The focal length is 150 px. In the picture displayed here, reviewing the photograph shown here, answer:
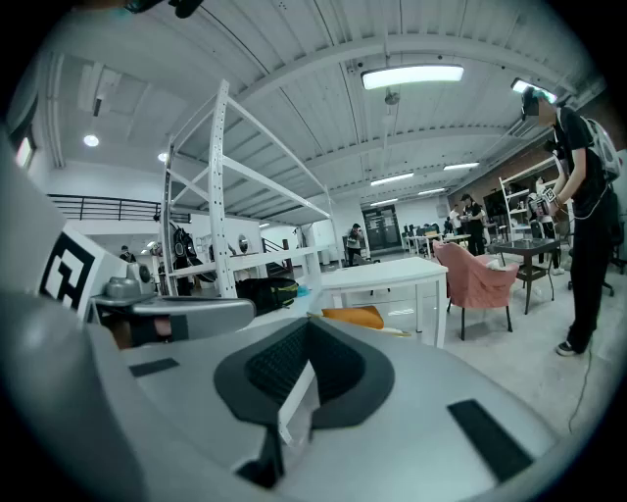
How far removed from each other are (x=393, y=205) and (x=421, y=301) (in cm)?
475.7

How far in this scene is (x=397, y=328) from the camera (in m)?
1.33

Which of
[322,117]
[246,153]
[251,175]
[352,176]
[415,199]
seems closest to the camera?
[251,175]

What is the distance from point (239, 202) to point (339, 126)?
2.20m

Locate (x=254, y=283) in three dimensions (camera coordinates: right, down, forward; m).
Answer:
(-0.354, 0.225, 0.849)

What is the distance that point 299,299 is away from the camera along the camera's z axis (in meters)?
1.05

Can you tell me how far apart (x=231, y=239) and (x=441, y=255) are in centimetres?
473.8

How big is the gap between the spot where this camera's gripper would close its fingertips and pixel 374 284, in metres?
0.86

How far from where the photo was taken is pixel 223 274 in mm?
450

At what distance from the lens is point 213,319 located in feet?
0.29

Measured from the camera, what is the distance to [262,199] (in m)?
1.04

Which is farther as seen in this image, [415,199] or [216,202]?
[415,199]

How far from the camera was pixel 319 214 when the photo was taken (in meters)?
1.81

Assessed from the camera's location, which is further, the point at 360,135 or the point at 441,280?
the point at 360,135

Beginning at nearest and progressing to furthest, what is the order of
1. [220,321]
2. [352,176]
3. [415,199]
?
[220,321]
[352,176]
[415,199]

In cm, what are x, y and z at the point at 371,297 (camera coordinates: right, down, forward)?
(101.2, 86.4, 233.9)

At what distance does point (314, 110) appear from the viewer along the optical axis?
1646mm

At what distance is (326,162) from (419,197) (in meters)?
4.09

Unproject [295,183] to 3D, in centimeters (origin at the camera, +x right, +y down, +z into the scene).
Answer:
(-21.6, -80.2, 178.3)

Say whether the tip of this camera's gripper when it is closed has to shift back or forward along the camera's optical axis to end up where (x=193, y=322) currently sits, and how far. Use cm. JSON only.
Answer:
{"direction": "back", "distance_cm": 2.8}

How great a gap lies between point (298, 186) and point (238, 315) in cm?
198.1

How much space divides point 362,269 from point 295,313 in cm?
71.5

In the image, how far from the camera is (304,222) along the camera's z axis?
2.18 m

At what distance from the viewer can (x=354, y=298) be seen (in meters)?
2.46

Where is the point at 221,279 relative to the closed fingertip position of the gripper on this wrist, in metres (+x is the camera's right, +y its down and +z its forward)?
(-0.293, 0.057, 0.332)

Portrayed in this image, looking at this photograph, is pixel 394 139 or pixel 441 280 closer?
pixel 441 280

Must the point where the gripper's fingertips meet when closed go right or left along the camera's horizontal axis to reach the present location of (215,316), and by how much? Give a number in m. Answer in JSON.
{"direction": "left", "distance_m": 0.063}
